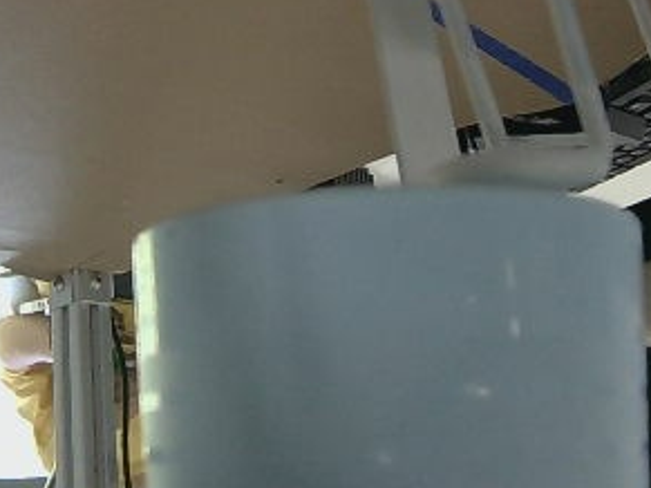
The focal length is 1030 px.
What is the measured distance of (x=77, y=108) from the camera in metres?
0.476

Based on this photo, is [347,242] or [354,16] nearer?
[347,242]

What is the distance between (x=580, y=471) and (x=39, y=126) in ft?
1.372

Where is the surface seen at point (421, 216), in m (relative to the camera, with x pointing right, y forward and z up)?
(0.010, 0.108, 0.003)

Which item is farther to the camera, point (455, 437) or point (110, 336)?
point (110, 336)

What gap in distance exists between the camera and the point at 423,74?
0.732 ft

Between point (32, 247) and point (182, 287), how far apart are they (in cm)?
58.5

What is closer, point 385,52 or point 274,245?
point 274,245

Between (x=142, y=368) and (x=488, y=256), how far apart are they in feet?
0.154

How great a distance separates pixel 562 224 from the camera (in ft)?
0.375

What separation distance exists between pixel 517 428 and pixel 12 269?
65.1cm

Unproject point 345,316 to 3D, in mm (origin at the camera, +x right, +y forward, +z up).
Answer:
(2, 108, -7)

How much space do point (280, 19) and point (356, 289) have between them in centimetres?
32.3

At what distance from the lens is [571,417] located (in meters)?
0.114

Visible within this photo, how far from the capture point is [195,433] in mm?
117

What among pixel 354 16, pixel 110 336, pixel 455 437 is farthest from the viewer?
pixel 110 336

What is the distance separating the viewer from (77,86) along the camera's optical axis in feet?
1.484

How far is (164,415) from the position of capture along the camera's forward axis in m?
0.122

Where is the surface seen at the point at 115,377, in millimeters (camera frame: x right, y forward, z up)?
(-146, 728, -91)

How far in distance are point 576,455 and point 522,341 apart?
0.014 meters

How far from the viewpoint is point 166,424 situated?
121mm

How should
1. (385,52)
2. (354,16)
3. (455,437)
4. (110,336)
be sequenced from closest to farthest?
(455,437) → (385,52) → (354,16) → (110,336)

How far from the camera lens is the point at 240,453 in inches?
4.43
